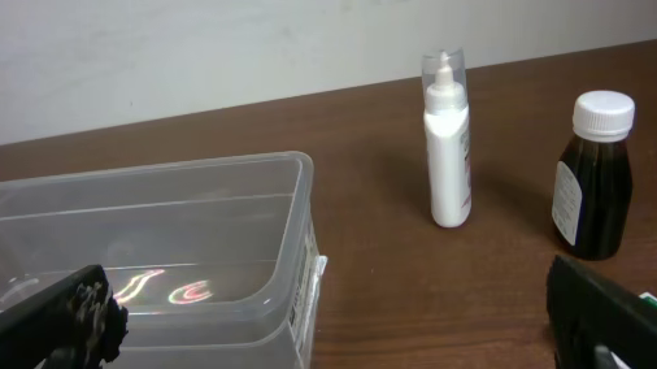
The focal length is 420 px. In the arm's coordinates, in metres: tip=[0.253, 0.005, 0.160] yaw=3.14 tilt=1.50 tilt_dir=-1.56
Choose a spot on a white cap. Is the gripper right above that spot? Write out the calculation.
White cap: at (605, 108)
Spot straight below the gripper: below the picture
Gap right in the picture ≈ 0.163 m
Gap up in the picture ≈ 0.155 m
Picture right, in the arm's axes = (cos(yaw), sin(yaw)) = (cos(3.14), sin(3.14)) = (-1.000, 0.002)
Picture up, in the arm's axes = (-sin(yaw), cos(yaw)) = (-0.002, -1.000)
Move = gap right × picture right + gap up × picture up = 0.163 × (-1.000, 0.002) + 0.155 × (-0.002, -1.000) = (-0.163, -0.155) m
New position = tip + move = (0.253, 0.005) + (-0.163, -0.155) = (0.090, -0.150) m
Length of the move = √((-0.163)² + (-0.155)²) = 0.225 m
Lined up (within 0.02 m)? 0.225 ≥ 0.02, so no
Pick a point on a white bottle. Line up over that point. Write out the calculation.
White bottle: at (447, 103)
Spot straight below the gripper: below the picture
Gap right in the picture ≈ 0.084 m
Gap up in the picture ≈ 0.200 m
Picture right, in the arm's axes = (cos(yaw), sin(yaw)) = (cos(3.14), sin(3.14)) = (-1.000, 0.002)
Picture up, in the arm's axes = (-sin(yaw), cos(yaw)) = (-0.002, -1.000)
Move = gap right × picture right + gap up × picture up = 0.084 × (-1.000, 0.002) + 0.200 × (-0.002, -1.000) = (-0.084, -0.200) m
New position = tip + move = (0.253, 0.005) + (-0.084, -0.200) = (0.169, -0.195) m
Length of the move = √((-0.084)² + (-0.200)²) = 0.217 m
Lined up before moving (within 0.02 m)? 0.217 ≥ 0.02, so no
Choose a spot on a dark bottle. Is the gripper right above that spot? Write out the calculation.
Dark bottle: at (594, 179)
Spot straight below the gripper: below the picture
Gap right in the picture ≈ 0.158 m
Gap up in the picture ≈ 0.147 m
Picture right, in the arm's axes = (cos(yaw), sin(yaw)) = (cos(3.14), sin(3.14)) = (-1.000, 0.002)
Picture up, in the arm's axes = (-sin(yaw), cos(yaw)) = (-0.002, -1.000)
Move = gap right × picture right + gap up × picture up = 0.158 × (-1.000, 0.002) + 0.147 × (-0.002, -1.000) = (-0.158, -0.147) m
New position = tip + move = (0.253, 0.005) + (-0.158, -0.147) = (0.095, -0.142) m
Length of the move = √((-0.158)² + (-0.147)²) = 0.216 m
Lined up (within 0.02 m)? 0.216 ≥ 0.02, so no
